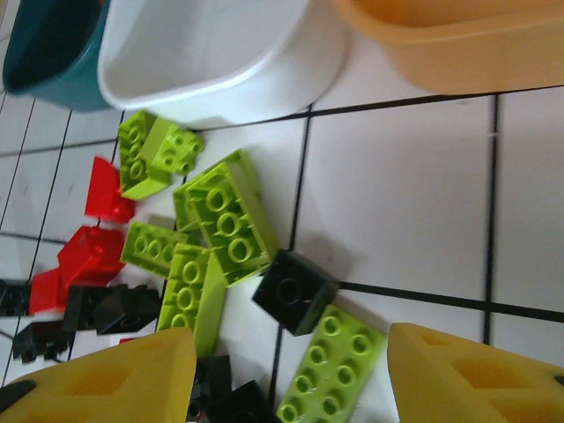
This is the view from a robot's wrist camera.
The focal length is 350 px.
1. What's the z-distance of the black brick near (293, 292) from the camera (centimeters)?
17.2 centimeters
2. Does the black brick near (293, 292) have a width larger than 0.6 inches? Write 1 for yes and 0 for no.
1
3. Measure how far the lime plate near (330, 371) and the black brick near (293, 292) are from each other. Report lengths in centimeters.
4.2 centimeters
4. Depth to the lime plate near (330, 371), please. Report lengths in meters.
0.167 meters
